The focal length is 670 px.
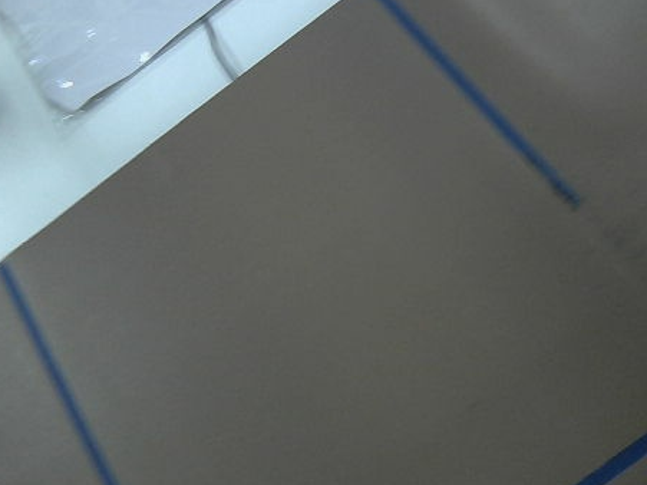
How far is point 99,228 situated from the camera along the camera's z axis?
22.58 inches

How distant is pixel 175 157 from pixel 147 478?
252 mm

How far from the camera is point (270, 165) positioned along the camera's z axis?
53.6cm

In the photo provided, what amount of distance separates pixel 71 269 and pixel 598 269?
0.42 m

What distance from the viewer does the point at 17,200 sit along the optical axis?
73.6cm

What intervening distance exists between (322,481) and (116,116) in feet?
1.47

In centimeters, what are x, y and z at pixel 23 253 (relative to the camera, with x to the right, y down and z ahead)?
(-25.5, 0.9, 59.2)

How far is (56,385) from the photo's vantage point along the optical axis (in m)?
0.55

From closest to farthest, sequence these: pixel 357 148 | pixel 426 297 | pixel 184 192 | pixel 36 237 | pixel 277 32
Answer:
pixel 426 297, pixel 357 148, pixel 184 192, pixel 36 237, pixel 277 32

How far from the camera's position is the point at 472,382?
1.481 ft

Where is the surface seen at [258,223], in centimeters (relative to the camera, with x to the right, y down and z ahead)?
(-5.0, -1.5, 52.8)

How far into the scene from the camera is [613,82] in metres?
0.47

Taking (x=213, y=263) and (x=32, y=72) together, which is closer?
(x=213, y=263)

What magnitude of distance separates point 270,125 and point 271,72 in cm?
4.7

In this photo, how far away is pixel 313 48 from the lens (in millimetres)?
548

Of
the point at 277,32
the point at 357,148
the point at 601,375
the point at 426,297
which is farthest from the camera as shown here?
the point at 277,32

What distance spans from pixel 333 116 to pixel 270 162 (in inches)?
2.46

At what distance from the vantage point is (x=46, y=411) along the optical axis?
0.55 metres

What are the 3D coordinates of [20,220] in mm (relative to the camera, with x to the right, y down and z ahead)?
(-318, -24, 729)

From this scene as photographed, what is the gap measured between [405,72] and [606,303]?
0.754 feet

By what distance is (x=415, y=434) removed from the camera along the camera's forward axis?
457mm

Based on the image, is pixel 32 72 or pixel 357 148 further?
pixel 32 72

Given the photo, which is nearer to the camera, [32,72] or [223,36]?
[223,36]
